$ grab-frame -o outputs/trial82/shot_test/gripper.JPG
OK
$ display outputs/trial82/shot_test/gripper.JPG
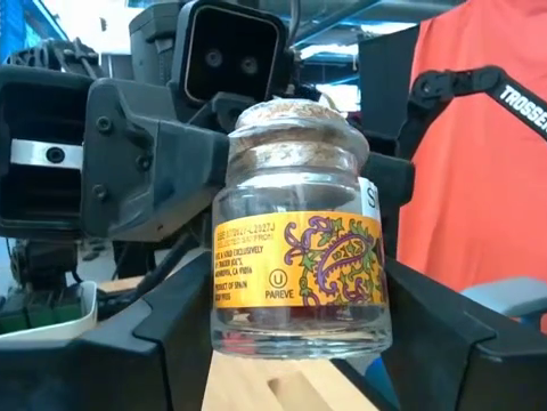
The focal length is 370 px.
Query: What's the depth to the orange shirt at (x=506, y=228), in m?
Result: The camera is 1.71 m from the orange shirt at (x=506, y=228).
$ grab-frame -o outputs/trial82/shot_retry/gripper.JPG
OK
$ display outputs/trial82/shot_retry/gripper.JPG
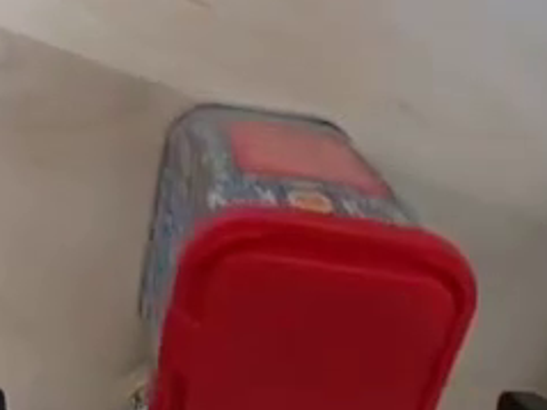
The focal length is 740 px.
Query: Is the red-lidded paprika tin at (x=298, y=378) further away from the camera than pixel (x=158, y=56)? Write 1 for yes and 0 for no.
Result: 0
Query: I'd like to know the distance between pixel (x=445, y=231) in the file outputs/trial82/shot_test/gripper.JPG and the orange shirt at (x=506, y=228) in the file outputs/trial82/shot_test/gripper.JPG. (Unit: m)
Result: My estimate is 0.33 m.
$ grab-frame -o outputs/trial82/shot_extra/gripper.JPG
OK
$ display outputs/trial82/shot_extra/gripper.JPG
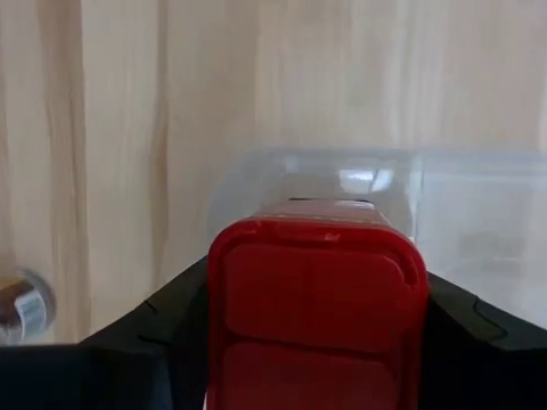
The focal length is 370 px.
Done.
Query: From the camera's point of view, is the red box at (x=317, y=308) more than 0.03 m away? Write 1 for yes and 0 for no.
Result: 1
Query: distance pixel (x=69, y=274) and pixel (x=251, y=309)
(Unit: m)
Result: My estimate is 0.18 m.
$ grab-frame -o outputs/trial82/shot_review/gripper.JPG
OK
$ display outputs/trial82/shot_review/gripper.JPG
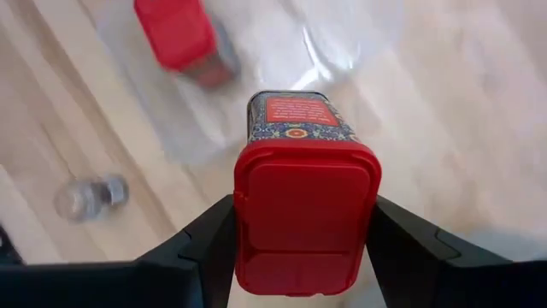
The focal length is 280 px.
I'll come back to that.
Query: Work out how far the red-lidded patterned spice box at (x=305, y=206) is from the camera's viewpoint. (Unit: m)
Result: Somewhere near 0.09 m.
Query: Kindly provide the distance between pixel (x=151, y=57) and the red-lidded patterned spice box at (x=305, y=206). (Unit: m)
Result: Somewhere around 0.27 m.
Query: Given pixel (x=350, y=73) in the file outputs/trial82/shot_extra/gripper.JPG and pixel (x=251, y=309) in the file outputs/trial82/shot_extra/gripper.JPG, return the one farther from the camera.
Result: Pixel (x=350, y=73) in the file outputs/trial82/shot_extra/gripper.JPG is the farther one.
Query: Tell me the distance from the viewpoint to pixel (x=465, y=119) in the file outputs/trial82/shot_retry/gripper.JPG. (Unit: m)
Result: Pixel (x=465, y=119) in the file outputs/trial82/shot_retry/gripper.JPG sits about 0.19 m away.
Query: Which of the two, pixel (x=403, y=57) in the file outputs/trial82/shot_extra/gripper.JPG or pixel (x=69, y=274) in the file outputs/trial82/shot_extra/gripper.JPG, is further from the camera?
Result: Farther: pixel (x=69, y=274) in the file outputs/trial82/shot_extra/gripper.JPG
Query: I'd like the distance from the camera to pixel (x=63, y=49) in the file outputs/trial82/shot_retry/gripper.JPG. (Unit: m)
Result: 0.17 m from the camera.
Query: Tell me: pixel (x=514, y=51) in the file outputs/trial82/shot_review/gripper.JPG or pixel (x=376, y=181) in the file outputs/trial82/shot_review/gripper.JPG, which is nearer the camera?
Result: Pixel (x=376, y=181) in the file outputs/trial82/shot_review/gripper.JPG, I think.
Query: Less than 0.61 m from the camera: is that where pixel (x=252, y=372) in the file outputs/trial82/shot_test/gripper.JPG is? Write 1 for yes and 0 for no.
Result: 1
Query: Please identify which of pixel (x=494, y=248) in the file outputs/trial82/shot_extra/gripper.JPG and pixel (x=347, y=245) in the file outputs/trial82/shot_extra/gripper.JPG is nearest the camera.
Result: Pixel (x=347, y=245) in the file outputs/trial82/shot_extra/gripper.JPG is closer.
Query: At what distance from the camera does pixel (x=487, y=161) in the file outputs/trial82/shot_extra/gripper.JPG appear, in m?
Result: Its depth is about 0.19 m.
